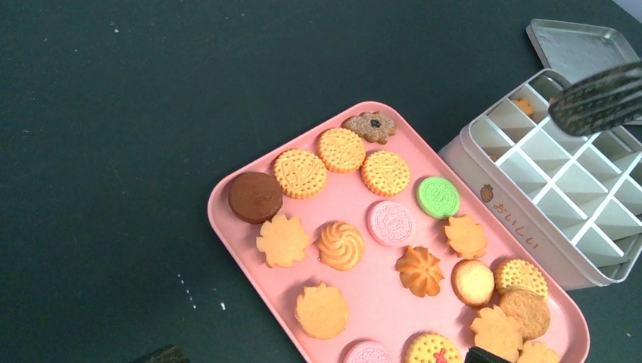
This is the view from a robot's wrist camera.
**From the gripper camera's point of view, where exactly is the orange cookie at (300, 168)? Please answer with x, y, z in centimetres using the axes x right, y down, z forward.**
(-2.1, -1.4, 29.6)

